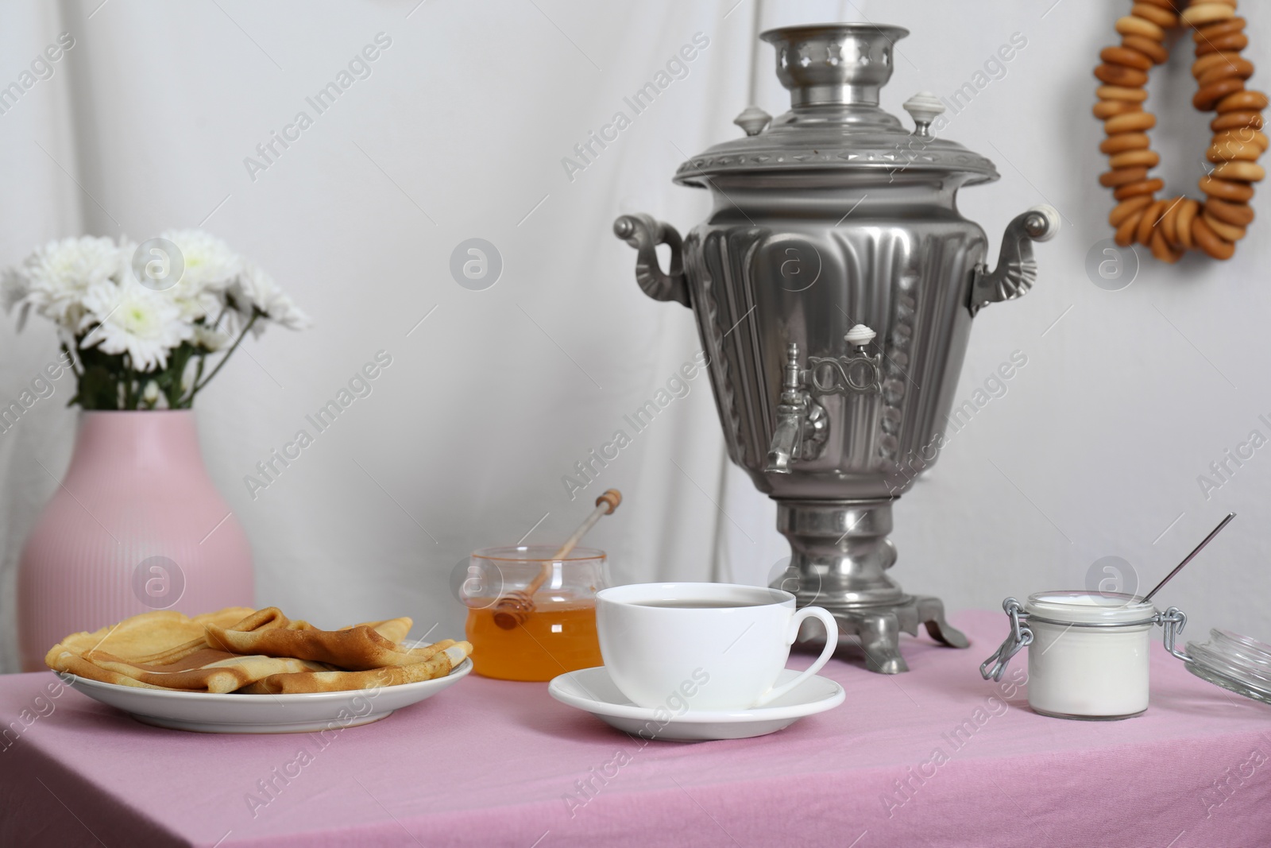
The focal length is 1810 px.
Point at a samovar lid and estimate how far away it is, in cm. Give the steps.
Position in the image: (838, 114)
Endpoints: (680, 165), (942, 112)
Apparent size = √((942 − 680)² + (165 − 112)²) = 267 px
Real size ≈ 16.9 cm
Distance = focal length × real size ÷ apparent size = 1810 × 16.9 ÷ 267 = 114.6 cm
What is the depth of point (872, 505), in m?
1.15
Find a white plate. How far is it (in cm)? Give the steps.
Position in the image: (260, 706)
Endpoints: (63, 679), (467, 675)
Apparent size = √((467 − 63)² + (679 − 675)²) = 404 px
Real size ≈ 19.9 cm
Distance = focal length × real size ÷ apparent size = 1810 × 19.9 ÷ 404 = 89.2 cm
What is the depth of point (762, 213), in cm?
111.4
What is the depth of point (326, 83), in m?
1.56
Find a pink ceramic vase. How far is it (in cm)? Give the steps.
Position in the image: (130, 534)
Endpoints: (23, 669), (201, 453)
Apparent size = √((201 − 23)² + (669 − 453)²) = 280 px
Real size ≈ 18.1 cm
Distance = focal length × real size ÷ apparent size = 1810 × 18.1 ÷ 280 = 117.0 cm
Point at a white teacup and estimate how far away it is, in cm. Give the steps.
Position in the image: (703, 642)
Endpoints: (601, 640), (836, 644)
Apparent size = √((836 − 601)² + (644 − 640)²) = 235 px
Real size ≈ 11.6 cm
Distance = focal length × real size ÷ apparent size = 1810 × 11.6 ÷ 235 = 89.3 cm
